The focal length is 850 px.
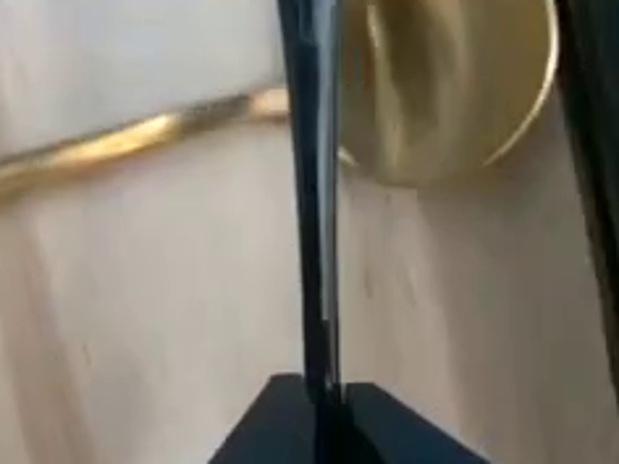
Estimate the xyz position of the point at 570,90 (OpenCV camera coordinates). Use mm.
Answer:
(37, -20, 125)

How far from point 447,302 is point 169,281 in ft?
0.14

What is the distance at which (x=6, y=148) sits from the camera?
0.14 metres

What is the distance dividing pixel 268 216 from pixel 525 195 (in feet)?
0.13

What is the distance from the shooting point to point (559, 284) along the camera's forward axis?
0.13m

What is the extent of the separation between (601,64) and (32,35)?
0.09 m

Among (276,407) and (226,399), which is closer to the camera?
(276,407)

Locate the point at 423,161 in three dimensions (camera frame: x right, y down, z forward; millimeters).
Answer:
(16, -10, 125)

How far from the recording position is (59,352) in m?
0.14

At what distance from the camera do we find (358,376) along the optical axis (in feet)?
0.44

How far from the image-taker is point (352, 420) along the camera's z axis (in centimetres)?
9.1

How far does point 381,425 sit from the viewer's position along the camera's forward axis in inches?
3.50

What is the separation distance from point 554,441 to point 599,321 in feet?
0.07

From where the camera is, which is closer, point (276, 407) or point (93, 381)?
point (276, 407)

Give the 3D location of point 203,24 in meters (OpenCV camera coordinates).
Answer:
(-0.017, -0.032, 0.135)

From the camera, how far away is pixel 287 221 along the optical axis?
0.13 m

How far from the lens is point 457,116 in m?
0.12

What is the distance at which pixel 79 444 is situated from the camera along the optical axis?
5.32 inches

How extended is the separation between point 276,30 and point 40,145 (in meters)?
0.04

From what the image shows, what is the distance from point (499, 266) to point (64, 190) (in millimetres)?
70
